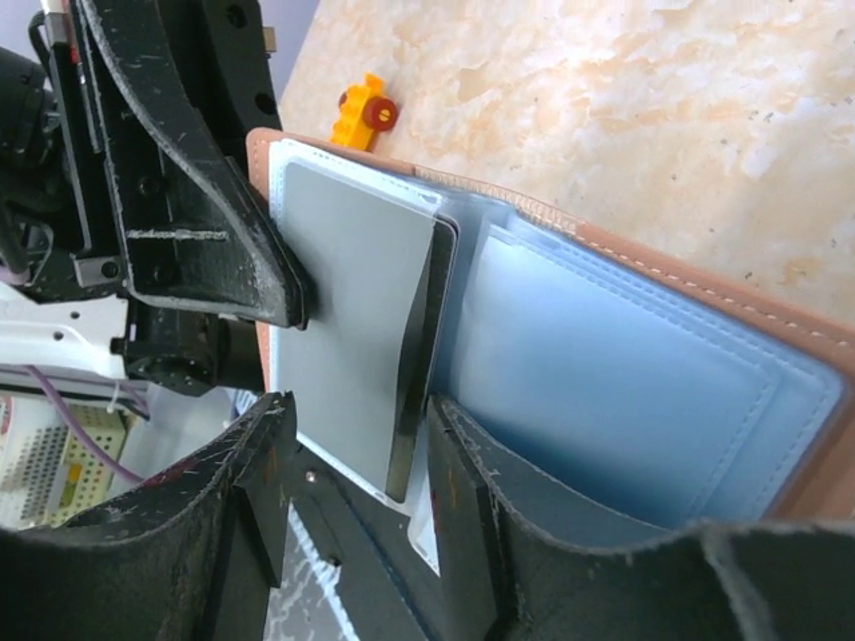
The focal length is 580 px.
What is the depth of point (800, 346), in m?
0.087
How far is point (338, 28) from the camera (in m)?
0.603
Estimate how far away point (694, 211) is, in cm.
27.6
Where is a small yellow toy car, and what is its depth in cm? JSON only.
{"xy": [369, 110], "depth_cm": 47.9}
